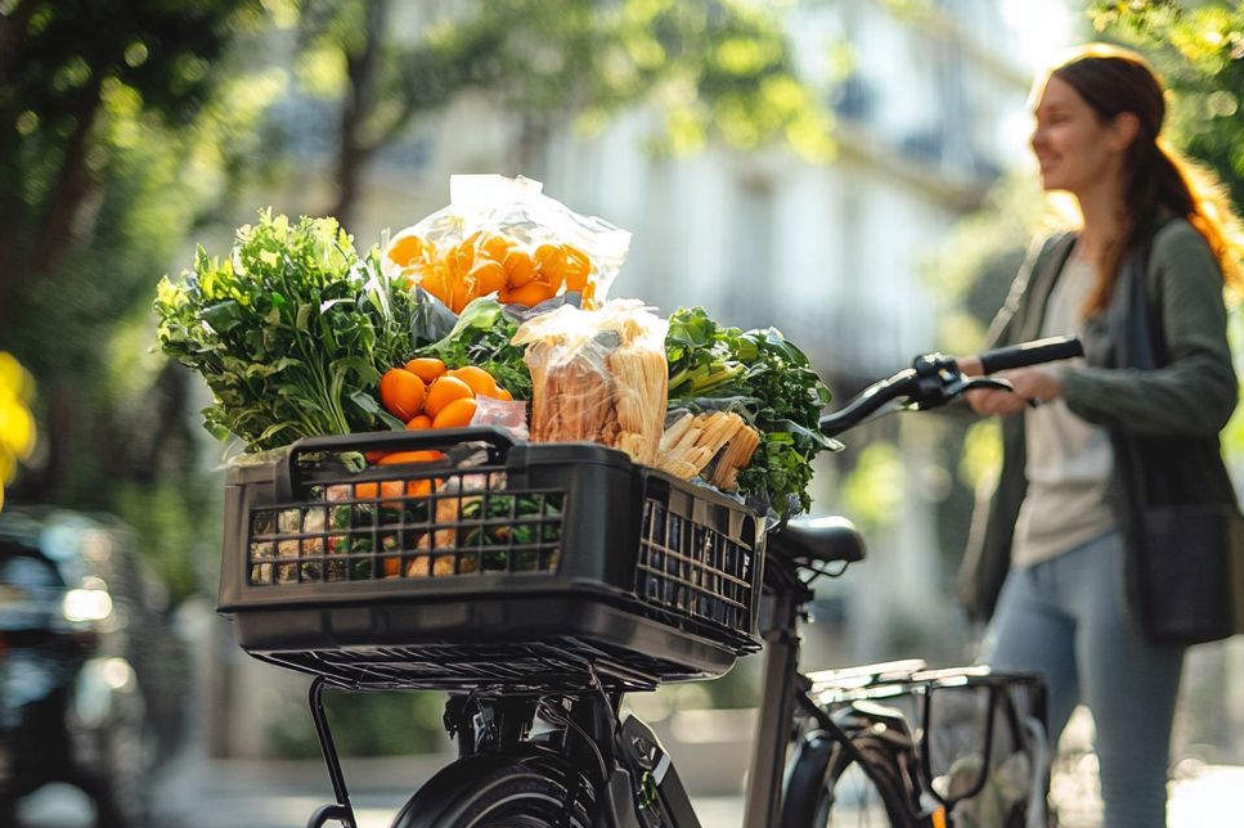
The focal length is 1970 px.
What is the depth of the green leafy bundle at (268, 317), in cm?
245.9
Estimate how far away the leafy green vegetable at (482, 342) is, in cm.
254.9
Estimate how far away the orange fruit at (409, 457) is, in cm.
241.8
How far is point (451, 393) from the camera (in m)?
2.44
